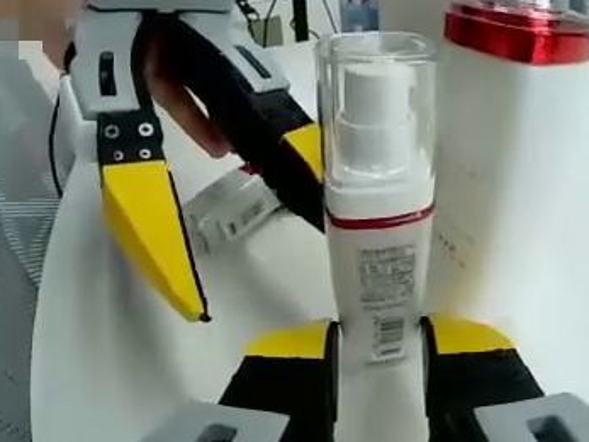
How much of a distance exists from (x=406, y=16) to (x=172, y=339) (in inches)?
7.07

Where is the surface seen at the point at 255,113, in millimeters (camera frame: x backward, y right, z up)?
(-136, -16, 41)

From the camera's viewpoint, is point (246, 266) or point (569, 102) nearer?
point (569, 102)

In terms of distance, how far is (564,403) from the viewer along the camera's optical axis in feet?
0.17

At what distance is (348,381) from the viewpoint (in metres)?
0.14

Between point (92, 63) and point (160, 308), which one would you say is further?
point (160, 308)

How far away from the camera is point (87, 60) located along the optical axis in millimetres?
111

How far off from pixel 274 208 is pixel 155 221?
0.420 feet

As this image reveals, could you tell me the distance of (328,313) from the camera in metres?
0.17

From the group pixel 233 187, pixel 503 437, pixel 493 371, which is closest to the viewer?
pixel 503 437

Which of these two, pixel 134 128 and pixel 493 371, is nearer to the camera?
pixel 493 371

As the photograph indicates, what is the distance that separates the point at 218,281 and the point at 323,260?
5.9cm

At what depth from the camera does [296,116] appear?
0.14 m

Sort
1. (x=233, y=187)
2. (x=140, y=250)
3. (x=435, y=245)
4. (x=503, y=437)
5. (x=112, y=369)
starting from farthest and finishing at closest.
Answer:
(x=233, y=187) > (x=112, y=369) > (x=435, y=245) > (x=140, y=250) > (x=503, y=437)

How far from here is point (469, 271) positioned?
4.35 inches

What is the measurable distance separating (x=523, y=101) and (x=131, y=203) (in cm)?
10.7

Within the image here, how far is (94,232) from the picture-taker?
0.798 feet

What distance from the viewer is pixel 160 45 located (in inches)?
5.87

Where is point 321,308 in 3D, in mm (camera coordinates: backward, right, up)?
(-171, 12, -42)

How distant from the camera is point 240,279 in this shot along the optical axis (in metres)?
0.19

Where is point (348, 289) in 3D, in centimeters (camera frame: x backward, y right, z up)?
(-9.9, 1.5, -1.9)

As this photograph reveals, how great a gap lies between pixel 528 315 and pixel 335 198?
12.4cm

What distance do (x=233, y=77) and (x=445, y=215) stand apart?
10.0 cm
